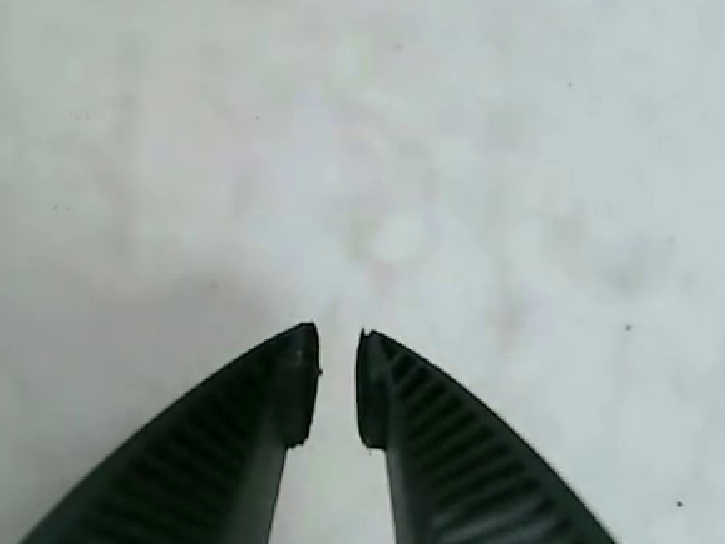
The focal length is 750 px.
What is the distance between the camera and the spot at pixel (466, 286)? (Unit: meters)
0.179m.

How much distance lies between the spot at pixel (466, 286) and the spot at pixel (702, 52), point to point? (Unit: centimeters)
10.2cm.

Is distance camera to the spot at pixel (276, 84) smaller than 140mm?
No.

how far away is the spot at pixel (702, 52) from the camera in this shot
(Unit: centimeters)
21.2cm.

